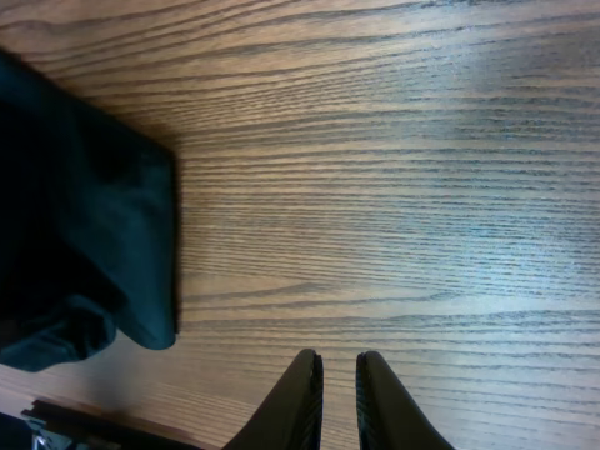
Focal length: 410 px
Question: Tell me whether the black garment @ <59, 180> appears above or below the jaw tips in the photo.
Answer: Above

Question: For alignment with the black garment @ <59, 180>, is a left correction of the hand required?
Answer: Yes

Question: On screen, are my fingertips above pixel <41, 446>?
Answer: Yes

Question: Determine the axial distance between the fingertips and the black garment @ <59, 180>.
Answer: About 14 cm

